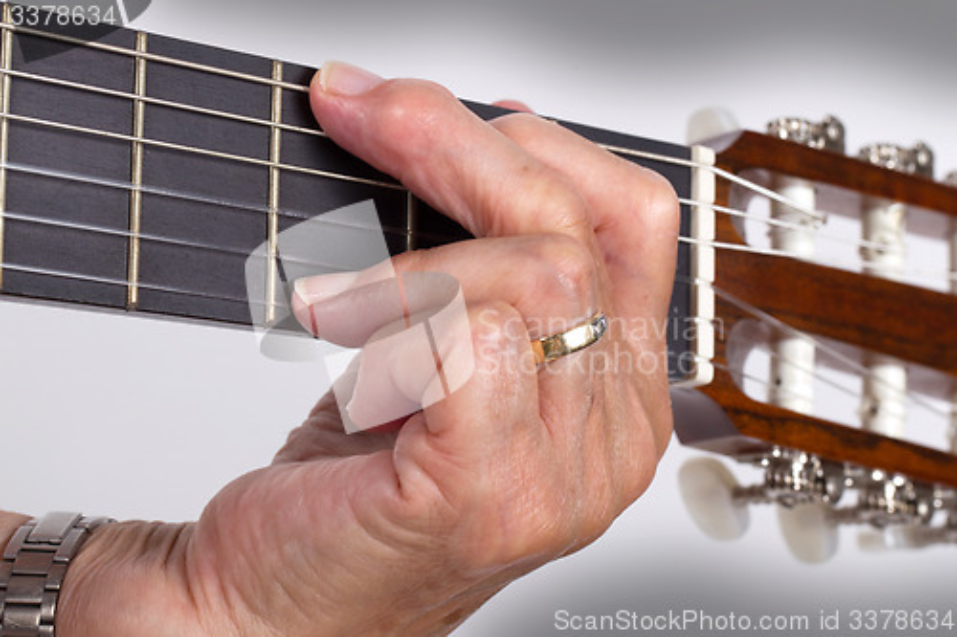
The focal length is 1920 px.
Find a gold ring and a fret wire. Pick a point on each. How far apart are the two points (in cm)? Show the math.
Gold ring: at (571, 339), depth ~ 34.1 cm
Fret wire: at (136, 180), depth ~ 34.9 cm
Difference in the image plane ~ 8.4 cm
Depth difference = 34.9 - 34.1 = 0.8 cm
Straight-line distance = sqrt(difference in the image plane**2 + depth difference**2) = sqrt(8.4**2 + 0.8**2) = 8.4 cm
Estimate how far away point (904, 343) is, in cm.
47.4
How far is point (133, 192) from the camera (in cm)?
34.9
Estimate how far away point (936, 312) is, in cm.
48.5
